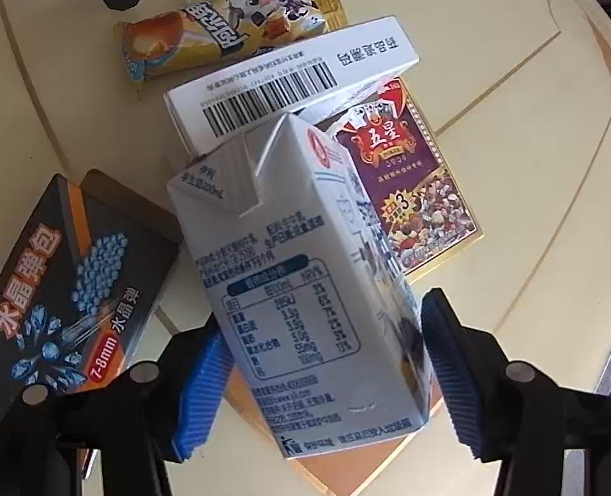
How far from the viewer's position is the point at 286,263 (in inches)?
3.54

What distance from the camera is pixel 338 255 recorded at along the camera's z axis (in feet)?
0.286

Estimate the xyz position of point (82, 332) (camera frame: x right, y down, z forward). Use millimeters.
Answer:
(-68, 27, 104)

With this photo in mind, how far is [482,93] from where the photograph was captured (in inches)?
8.70

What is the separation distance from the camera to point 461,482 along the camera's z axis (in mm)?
165

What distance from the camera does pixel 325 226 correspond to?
8.7 cm

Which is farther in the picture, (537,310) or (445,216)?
(537,310)

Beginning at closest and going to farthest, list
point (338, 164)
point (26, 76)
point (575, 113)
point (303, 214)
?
point (303, 214), point (338, 164), point (26, 76), point (575, 113)

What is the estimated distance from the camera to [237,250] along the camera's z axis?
0.304 feet

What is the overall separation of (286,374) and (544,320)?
182 millimetres

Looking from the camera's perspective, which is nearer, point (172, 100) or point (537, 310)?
point (172, 100)

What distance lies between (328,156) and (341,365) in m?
0.054

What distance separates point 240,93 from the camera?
97 mm

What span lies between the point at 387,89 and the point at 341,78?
0.225ft

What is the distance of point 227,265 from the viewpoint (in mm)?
94

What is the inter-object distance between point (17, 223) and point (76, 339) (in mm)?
62

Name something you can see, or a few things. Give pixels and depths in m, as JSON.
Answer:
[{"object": "red card box", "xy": [414, 187], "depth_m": 0.161}, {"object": "milk carton", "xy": [311, 278], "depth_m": 0.089}, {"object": "white barcode box", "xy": [286, 80], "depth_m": 0.102}, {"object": "black pellet box", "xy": [62, 290], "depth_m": 0.105}]

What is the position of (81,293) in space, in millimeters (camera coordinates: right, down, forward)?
(-69, 16, 107)
